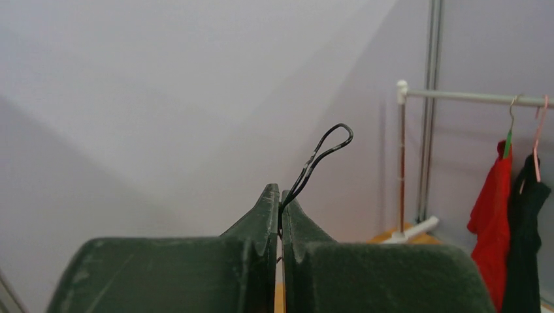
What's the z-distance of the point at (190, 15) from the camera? Somewhere near 0.567m.
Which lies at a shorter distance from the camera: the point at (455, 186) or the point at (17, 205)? The point at (17, 205) is nearer the lens.
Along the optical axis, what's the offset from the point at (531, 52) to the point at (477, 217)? About 0.180m further away.
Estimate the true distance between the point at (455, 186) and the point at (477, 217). Estimated: 0.133m.
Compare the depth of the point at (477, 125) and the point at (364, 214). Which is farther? The point at (364, 214) is further away.
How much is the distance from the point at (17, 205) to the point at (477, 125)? approx 1.142m
